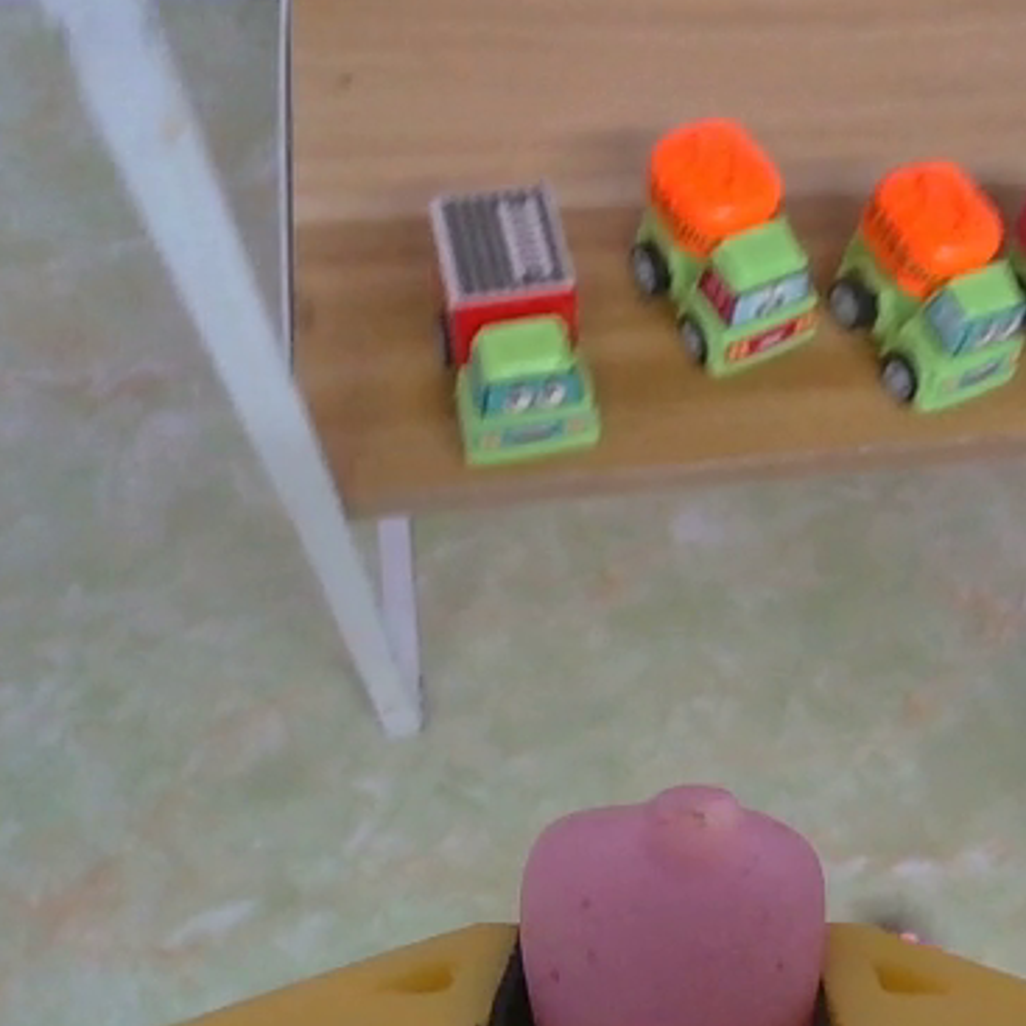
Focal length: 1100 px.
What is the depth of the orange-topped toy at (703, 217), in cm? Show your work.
Real size ≈ 5.5 cm
Endpoints: (675, 128), (750, 363)
Apparent size = √((750 - 675)² + (363 - 128)²) = 247 px
Distance = focal length × real size / apparent size = 1100 × 5.5 / 247 = 24.5 cm
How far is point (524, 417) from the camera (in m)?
0.236
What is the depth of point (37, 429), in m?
0.419
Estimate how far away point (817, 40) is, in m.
0.317
